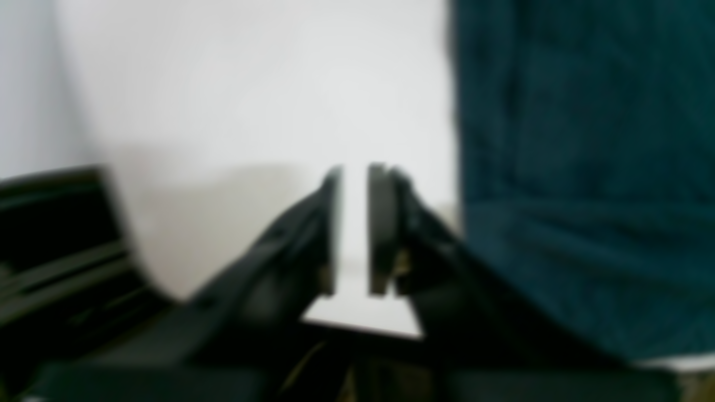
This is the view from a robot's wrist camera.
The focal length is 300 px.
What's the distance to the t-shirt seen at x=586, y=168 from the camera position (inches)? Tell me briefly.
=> It's roughly 5.2 in from the lens.
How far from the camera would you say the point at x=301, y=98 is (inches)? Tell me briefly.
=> I'd estimate 7.4 in.
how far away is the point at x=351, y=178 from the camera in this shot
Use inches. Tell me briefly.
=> Around 7.3 in.
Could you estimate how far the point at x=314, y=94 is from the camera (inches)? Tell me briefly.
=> Looks like 7.2 in.
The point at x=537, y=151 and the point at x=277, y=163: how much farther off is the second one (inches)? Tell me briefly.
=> Looks like 2.7 in.
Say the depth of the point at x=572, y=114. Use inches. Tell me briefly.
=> 5.1 in, roughly.
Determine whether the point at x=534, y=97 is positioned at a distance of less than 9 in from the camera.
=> yes
